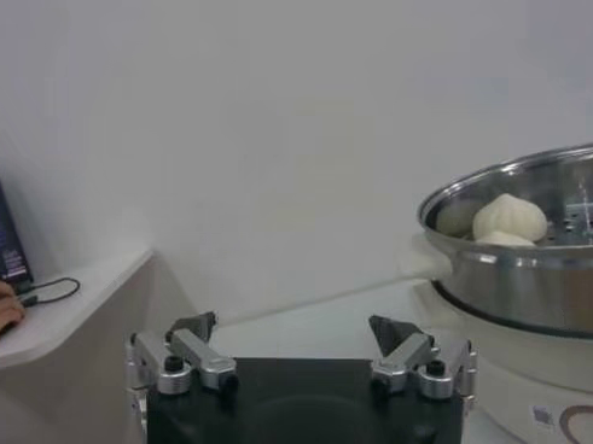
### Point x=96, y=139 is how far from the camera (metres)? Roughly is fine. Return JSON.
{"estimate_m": 0.73}

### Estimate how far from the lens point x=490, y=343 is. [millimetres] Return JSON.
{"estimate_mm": 367}

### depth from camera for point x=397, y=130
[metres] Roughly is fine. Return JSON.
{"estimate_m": 0.69}

